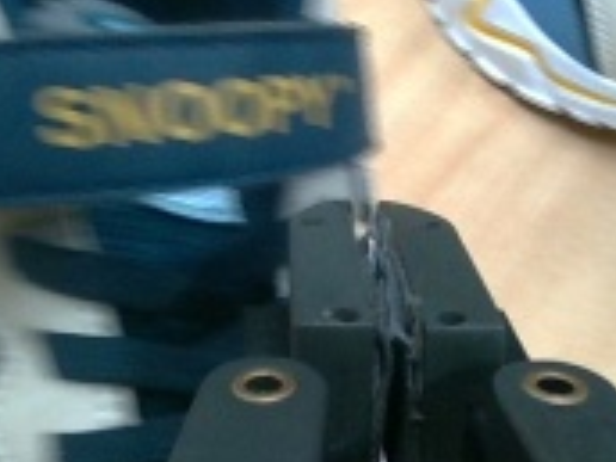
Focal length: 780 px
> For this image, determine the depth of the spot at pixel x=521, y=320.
around 20.7 cm
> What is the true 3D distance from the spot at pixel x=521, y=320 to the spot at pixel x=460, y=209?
around 4.0 cm
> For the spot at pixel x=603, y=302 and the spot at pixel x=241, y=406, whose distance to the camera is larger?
the spot at pixel x=603, y=302
